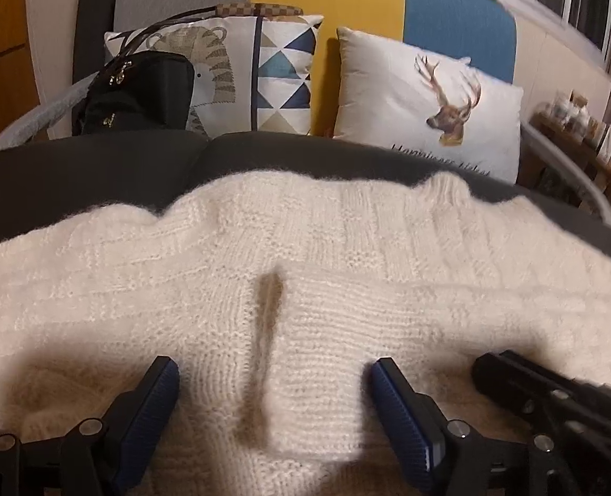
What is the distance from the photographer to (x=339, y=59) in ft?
2.237

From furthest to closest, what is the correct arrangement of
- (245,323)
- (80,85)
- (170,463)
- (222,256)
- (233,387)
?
(80,85), (222,256), (245,323), (233,387), (170,463)

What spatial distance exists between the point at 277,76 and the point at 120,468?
684 mm

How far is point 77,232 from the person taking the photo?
0.145 m

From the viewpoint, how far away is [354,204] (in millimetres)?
201

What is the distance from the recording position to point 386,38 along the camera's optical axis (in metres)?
0.624

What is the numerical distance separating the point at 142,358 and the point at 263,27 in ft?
2.214

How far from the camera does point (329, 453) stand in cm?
8.7

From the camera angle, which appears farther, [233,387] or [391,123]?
[391,123]

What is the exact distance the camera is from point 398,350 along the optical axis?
0.124 m

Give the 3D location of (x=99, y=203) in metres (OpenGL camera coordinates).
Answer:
(-0.152, 0.037, -0.203)

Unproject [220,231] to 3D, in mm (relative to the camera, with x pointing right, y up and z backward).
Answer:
(-44, 9, -164)

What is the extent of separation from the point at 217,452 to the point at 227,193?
13.6 centimetres

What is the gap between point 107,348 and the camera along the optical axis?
0.108m

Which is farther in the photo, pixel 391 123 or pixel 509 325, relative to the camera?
pixel 391 123

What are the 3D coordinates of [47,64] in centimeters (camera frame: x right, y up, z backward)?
(-97.0, 76.8, -80.1)

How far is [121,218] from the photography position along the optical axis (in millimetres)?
157

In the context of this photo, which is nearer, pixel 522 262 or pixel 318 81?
pixel 522 262

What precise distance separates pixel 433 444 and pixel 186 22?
31.60 inches

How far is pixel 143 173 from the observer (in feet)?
0.775

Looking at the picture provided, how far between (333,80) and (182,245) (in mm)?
688

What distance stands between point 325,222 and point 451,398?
0.381 feet

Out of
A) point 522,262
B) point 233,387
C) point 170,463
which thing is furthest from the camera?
point 522,262
